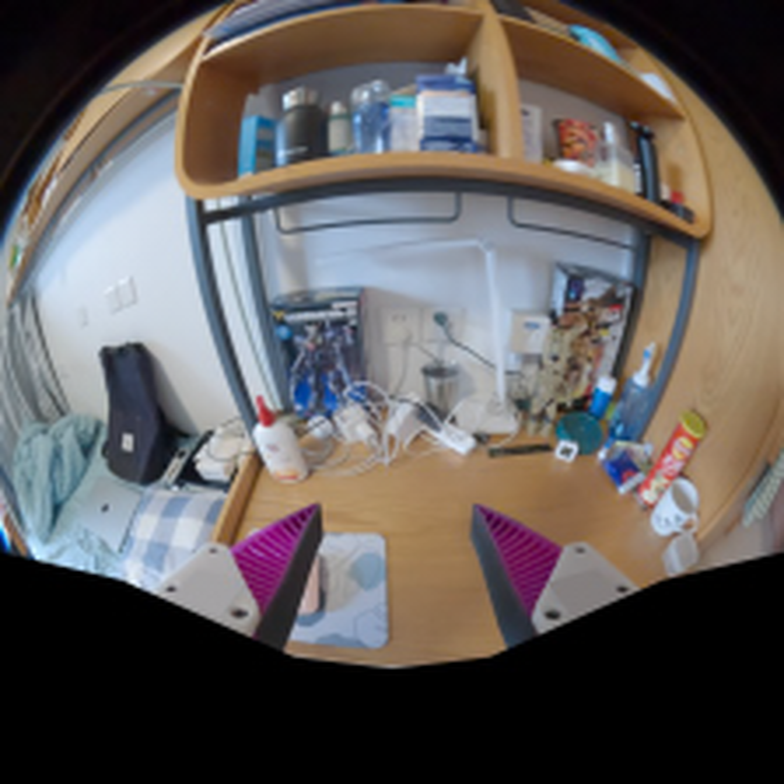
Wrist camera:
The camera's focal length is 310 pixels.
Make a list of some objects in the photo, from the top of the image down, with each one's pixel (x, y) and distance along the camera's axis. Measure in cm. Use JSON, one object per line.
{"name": "blue robot model box", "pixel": [320, 334], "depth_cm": 61.5}
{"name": "white desk lamp", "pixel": [498, 418], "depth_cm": 69.3}
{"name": "clear blue bottle", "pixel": [628, 421], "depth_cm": 58.1}
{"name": "white power strip", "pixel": [453, 435], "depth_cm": 63.1}
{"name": "white bottle with red cap", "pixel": [278, 446], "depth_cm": 53.3}
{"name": "patterned mouse pad", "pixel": [351, 610], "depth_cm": 37.9}

